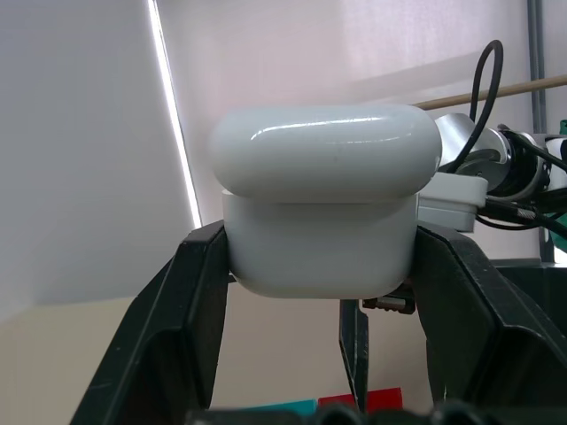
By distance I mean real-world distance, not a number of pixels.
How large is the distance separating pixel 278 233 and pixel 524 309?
0.05m

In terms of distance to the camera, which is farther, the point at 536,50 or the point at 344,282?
the point at 536,50

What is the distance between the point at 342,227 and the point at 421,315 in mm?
32

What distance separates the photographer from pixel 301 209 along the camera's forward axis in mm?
83

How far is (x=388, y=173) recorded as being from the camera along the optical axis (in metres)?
0.07

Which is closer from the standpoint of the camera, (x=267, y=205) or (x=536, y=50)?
(x=267, y=205)

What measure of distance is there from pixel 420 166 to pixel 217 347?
5.9 cm

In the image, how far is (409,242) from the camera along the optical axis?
88 mm

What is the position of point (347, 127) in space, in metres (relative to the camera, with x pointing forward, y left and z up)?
(0.071, -0.013, 0.018)

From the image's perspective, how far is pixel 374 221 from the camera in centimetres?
8.4

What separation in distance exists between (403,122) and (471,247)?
0.03m

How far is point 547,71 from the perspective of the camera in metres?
0.89

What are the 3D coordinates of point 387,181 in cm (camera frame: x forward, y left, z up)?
(7.1, -2.1, 0.7)

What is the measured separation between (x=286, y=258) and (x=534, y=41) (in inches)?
43.74

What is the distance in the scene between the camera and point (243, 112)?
78mm

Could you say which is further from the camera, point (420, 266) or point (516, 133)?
point (516, 133)

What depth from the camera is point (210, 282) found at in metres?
0.07

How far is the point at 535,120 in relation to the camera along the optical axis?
91.7 cm

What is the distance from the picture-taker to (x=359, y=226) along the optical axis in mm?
85

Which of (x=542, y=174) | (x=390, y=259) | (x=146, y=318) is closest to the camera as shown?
(x=146, y=318)

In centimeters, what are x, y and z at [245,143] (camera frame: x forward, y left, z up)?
(7.3, 0.8, 1.5)

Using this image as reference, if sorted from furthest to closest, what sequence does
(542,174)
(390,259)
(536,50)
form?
(536,50) > (542,174) > (390,259)
